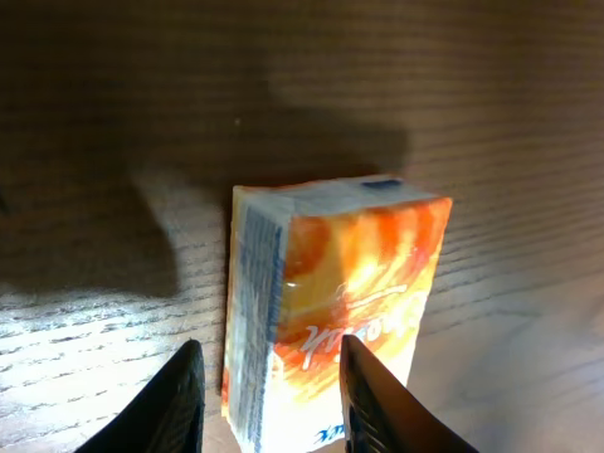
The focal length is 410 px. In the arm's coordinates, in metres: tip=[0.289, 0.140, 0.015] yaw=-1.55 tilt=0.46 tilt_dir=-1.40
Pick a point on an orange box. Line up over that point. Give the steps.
Orange box: at (336, 239)
Where the gripper would land: (256, 364)
Error right in the picture ≈ 0.018 m
Error up in the picture ≈ 0.032 m
Picture right, in the arm's axes = (cos(yaw), sin(yaw)) = (cos(-1.55), sin(-1.55)) = (0.021, -1.000)
Picture up, in the arm's axes = (-sin(yaw), cos(yaw)) = (1.000, 0.021)
Move = error right × picture right + error up × picture up = 0.018 × (0.021, -1.000) + 0.032 × (1.000, 0.021) = (0.032, -0.017) m
New position = tip + move = (0.289, 0.140) + (0.032, -0.017) = (0.321, 0.123) m
Distance to move = √(0.032² + (-0.017)²) = 0.036 m
Lined up already (within 0.02 m)? 0.036 ≥ 0.02, so no
